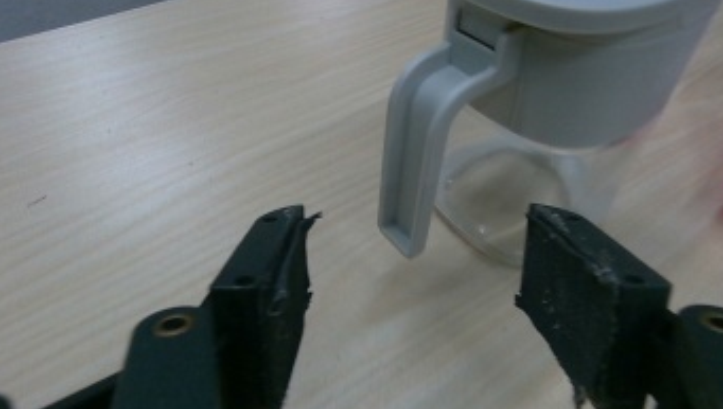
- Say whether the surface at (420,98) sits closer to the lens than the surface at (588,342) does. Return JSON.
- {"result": false}
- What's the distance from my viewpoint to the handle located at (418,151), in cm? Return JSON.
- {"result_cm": 15.0}
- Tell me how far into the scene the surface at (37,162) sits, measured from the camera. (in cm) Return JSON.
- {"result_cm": 25.3}
